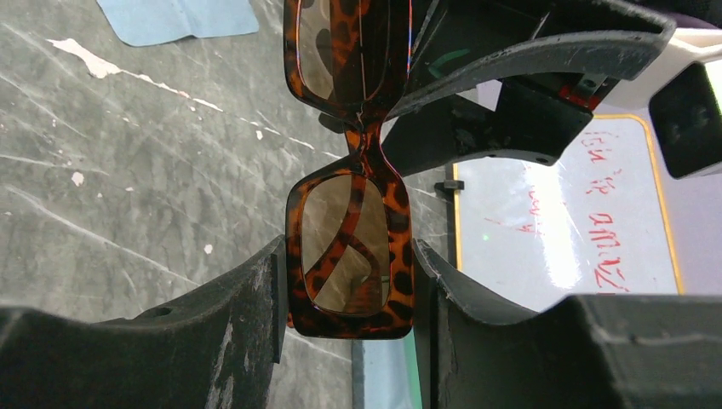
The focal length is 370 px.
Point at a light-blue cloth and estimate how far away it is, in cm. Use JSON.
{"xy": [149, 21], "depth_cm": 27.8}
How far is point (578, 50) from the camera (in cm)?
12.5
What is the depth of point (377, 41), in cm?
12.7
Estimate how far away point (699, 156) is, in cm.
15.4
